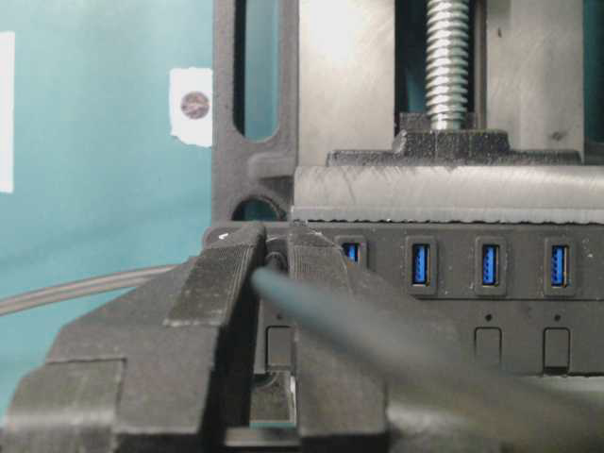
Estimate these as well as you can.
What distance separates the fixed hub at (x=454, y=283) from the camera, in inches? 7.2 in
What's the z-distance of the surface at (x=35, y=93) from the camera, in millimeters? 232 mm
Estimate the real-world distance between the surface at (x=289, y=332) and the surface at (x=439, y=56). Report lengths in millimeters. 99 mm
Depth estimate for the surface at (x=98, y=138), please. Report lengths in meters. 0.233 m
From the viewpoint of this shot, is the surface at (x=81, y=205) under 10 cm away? no
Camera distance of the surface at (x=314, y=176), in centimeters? 18.3 cm
